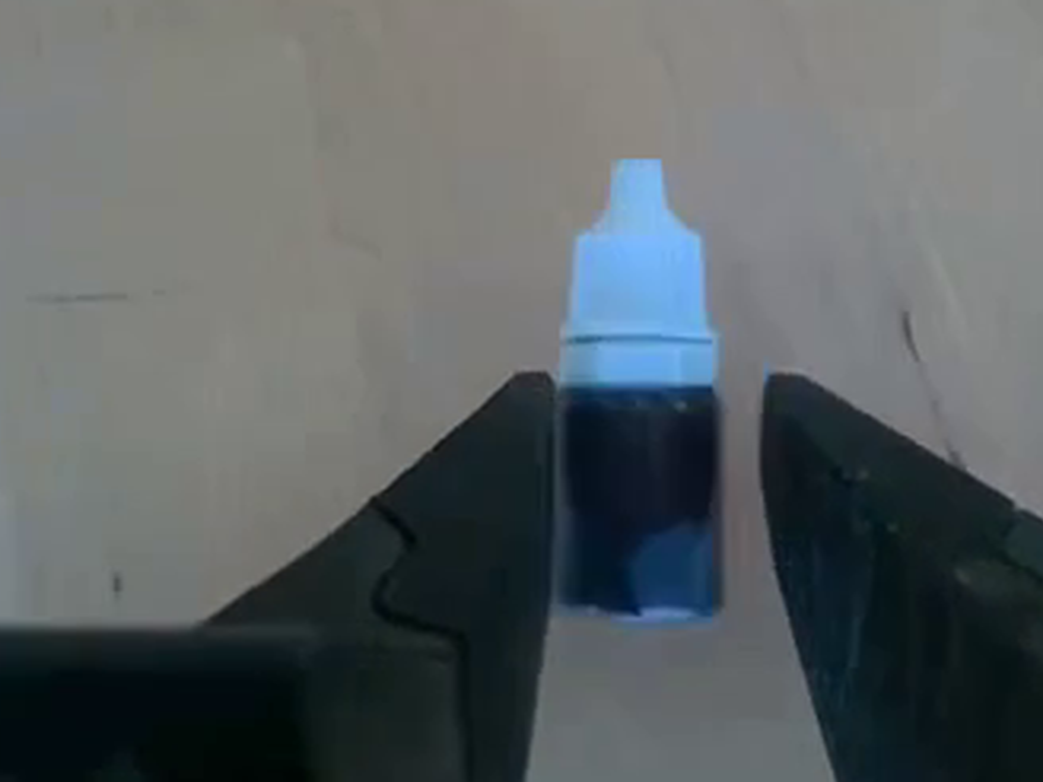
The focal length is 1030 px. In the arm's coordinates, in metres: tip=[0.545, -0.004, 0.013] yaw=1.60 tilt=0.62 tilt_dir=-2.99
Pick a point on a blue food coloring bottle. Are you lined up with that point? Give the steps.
Blue food coloring bottle: at (637, 449)
Going straight down, the gripper lands at: (655, 443)
Gap right in the picture ≈ -0.001 m
Gap up in the picture ≈ -0.001 m
Picture right, in the arm's axes = (cos(yaw), sin(yaw)) = (cos(1.60), sin(1.60)) = (-0.029, 1.000)
Picture up, in the arm's axes = (-sin(yaw), cos(yaw)) = (-1.000, -0.029)
Move = gap right × picture right + gap up × picture up = -0.001 × (-0.029, 1.000) + (-0.001) × (-1.000, -0.029) = (0.001, -0.001) m
Target = tip + move = (0.545, -0.004) + (0.001, -0.001) = (0.546, -0.005) m
Length of the move = √(0.001² + (-0.001)²) = 0.001 m
Lined up (within 0.02 m)? 0.001 < 0.02, so yes
